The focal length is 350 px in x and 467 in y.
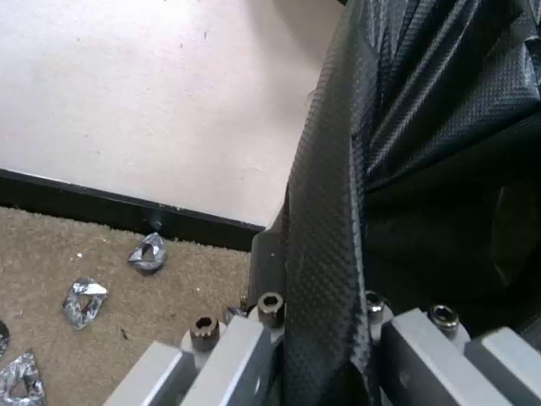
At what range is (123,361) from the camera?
0.48 meters

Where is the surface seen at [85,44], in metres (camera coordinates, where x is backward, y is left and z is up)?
(-0.413, 0.220, 0.142)

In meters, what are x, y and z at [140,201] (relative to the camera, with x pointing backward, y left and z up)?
(-0.567, 0.209, 0.001)

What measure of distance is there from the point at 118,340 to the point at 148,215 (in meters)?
0.15

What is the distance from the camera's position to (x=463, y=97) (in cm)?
15.6

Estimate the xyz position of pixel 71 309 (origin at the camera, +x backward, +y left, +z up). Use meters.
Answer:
(-0.492, 0.279, -0.112)

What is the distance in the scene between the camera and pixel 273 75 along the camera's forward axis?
46.7cm

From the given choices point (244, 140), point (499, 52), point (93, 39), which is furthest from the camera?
point (244, 140)

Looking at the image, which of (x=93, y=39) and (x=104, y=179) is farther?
(x=104, y=179)

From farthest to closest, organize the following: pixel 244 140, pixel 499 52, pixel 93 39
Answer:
pixel 244 140
pixel 93 39
pixel 499 52

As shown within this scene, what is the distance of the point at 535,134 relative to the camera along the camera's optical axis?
0.517ft

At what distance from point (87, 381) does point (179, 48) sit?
0.34 metres

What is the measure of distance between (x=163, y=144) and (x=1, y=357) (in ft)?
0.93

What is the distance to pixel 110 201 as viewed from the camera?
554 mm

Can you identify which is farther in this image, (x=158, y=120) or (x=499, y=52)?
(x=158, y=120)

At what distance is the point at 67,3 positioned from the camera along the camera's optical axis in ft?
1.26

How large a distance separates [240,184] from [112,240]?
21.9cm

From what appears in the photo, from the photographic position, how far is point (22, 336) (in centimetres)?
45.4

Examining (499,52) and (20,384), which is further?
(20,384)

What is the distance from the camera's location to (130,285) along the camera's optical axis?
54.4 centimetres

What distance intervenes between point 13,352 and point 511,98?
0.55m

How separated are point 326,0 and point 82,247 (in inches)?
17.67

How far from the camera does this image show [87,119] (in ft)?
1.54
